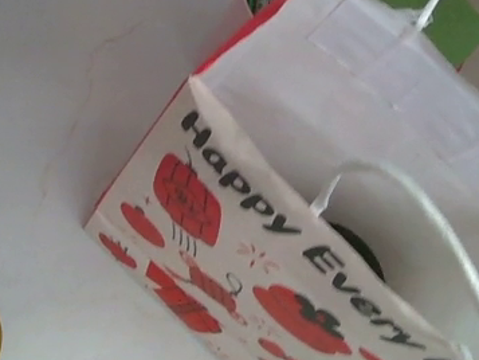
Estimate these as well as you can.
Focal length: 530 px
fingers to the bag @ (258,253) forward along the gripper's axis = 12.5 centimetres
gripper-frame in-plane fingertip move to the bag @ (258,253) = right by 0.1 centimetres; down by 9.2 centimetres
